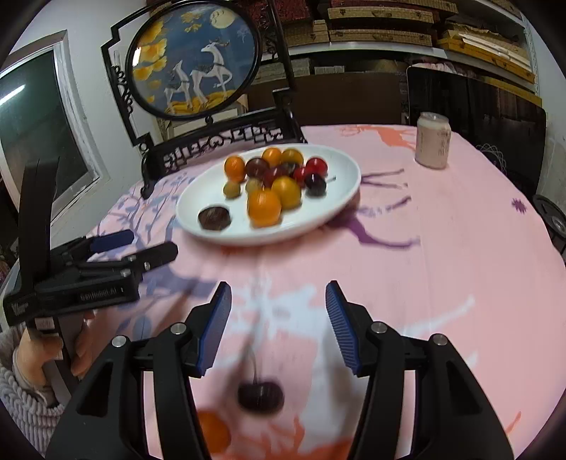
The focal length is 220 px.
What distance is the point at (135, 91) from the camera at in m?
0.329 m, roughly.
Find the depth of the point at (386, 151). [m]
0.368 m or so.
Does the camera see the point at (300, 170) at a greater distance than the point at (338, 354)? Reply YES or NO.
YES
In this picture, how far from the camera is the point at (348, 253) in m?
It's roughly 0.207 m from the lens.
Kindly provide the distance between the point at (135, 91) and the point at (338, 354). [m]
Roughly 0.576 m in a straight line.
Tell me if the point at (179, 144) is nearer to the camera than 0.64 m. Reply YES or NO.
YES
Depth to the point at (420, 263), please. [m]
I'd estimate 0.174 m.
